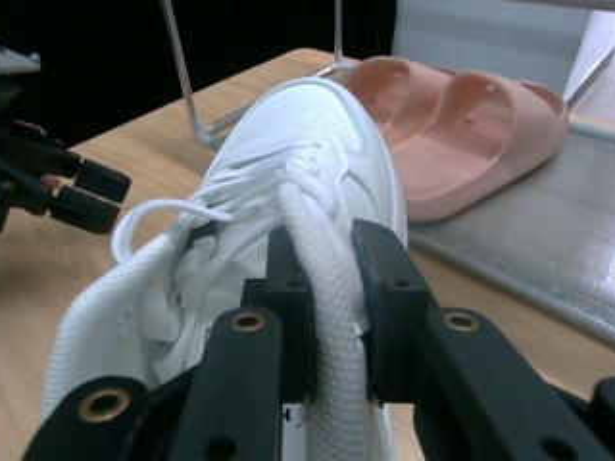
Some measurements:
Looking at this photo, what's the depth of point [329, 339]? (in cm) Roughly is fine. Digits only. 8
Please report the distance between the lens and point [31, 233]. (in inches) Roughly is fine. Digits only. 15
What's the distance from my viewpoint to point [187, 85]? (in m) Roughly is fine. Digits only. 0.45
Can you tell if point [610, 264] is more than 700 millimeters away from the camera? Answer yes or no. No
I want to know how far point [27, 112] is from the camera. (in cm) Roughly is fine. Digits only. 109
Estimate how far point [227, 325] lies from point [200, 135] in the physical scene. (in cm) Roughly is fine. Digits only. 44
